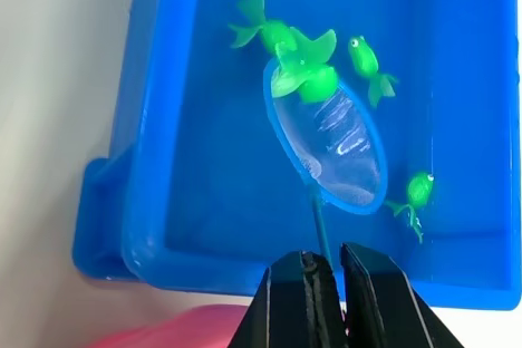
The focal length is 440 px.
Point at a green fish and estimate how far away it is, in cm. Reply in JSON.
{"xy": [364, 59], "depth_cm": 23.9}
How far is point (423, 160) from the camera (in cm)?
26.9
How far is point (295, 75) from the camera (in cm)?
18.7
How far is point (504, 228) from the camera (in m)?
0.232
